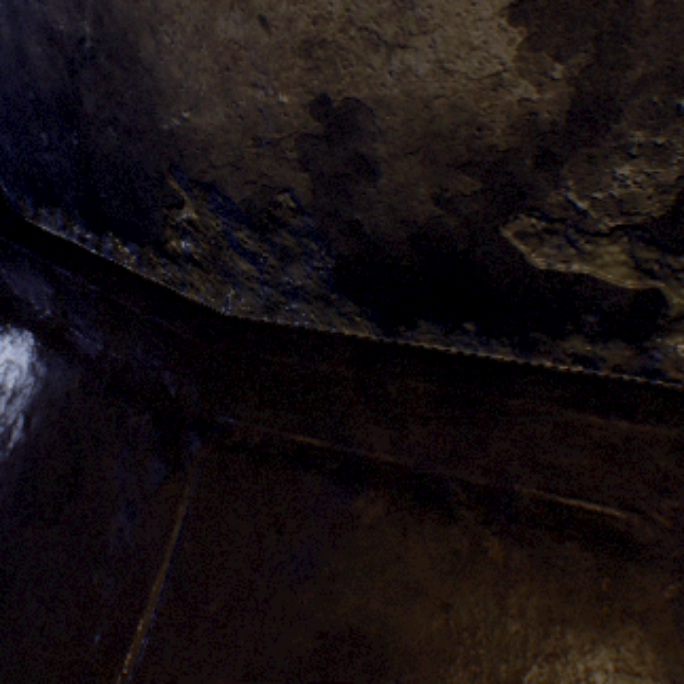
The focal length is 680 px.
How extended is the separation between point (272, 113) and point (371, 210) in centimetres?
27

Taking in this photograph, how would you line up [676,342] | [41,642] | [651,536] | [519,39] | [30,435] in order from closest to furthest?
[519,39], [676,342], [651,536], [41,642], [30,435]

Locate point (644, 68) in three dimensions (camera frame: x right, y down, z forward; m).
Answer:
(0.43, -0.40, 1.01)

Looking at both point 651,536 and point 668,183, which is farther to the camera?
point 651,536

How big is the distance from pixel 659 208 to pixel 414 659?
916 mm

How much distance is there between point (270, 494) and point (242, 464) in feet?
0.30

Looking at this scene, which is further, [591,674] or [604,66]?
[591,674]

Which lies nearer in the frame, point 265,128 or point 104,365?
point 265,128

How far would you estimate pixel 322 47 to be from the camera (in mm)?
1095

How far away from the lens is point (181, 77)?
120 centimetres

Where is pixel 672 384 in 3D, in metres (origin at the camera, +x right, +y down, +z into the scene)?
(0.58, 0.05, 1.39)

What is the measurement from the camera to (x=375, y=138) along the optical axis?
3.90ft

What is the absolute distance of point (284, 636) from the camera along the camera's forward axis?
4.85ft

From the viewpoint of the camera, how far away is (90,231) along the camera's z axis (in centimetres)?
179

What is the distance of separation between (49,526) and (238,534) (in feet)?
1.69

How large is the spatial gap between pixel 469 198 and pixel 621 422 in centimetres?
47

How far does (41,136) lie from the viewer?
1.65 m

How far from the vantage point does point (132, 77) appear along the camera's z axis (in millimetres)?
1274

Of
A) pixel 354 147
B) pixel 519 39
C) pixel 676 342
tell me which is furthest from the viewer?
pixel 676 342

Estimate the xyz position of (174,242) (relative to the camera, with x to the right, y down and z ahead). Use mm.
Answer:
(-400, -241, 1552)

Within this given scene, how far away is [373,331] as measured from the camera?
1.51 m

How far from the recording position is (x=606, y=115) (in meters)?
1.07

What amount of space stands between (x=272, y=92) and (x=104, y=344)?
1.02 m
